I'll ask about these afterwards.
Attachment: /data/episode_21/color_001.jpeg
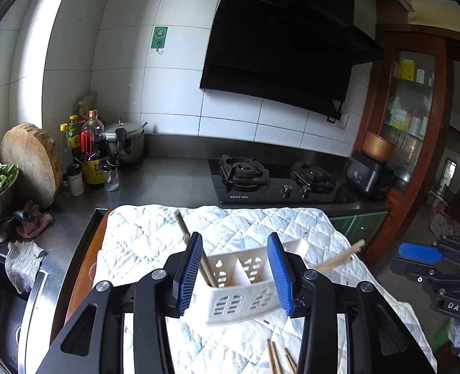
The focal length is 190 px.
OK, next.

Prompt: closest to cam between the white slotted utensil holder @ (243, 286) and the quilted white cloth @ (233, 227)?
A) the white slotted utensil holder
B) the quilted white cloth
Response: A

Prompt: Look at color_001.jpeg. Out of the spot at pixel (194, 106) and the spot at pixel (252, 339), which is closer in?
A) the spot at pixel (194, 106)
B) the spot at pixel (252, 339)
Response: B

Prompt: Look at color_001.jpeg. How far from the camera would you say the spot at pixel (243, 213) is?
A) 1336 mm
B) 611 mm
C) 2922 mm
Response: B

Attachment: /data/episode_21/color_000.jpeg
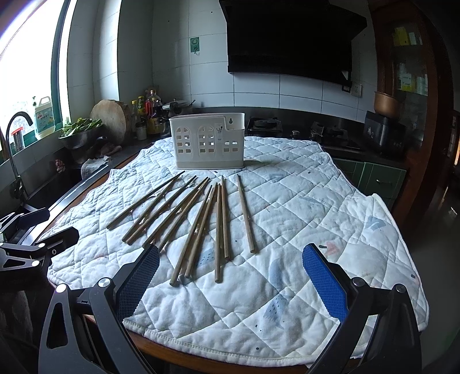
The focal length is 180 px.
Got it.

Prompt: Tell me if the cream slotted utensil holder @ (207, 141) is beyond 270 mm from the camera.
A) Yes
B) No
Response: A

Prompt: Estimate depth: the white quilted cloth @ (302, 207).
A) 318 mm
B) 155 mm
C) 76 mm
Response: A

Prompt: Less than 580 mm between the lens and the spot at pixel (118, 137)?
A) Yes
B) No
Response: B

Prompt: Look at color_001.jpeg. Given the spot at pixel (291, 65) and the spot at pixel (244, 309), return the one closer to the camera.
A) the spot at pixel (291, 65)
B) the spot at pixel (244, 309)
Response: B

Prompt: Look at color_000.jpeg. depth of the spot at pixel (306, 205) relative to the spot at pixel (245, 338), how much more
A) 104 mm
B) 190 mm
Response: B

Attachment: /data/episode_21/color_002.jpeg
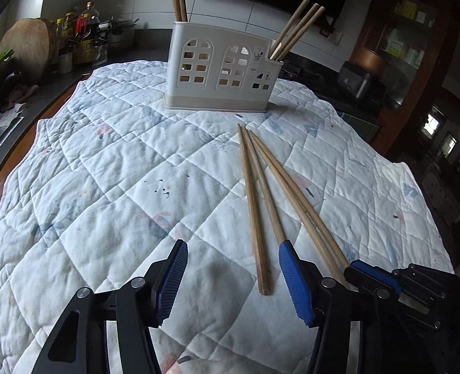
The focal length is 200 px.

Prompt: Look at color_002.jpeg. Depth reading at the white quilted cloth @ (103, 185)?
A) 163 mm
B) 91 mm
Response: A

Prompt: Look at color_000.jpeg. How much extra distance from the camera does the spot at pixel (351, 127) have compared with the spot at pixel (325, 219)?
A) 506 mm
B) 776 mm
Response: B

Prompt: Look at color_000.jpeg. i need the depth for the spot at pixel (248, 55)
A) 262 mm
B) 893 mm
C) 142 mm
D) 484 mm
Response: B

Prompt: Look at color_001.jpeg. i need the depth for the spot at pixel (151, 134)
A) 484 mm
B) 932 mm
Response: B

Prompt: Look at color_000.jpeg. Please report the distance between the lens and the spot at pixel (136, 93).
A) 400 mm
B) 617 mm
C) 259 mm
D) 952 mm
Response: D

